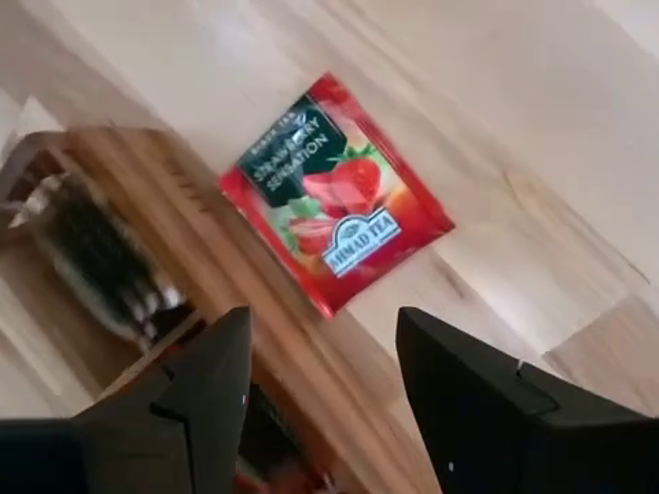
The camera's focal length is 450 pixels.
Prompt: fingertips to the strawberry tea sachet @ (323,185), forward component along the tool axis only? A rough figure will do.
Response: 8 centimetres.

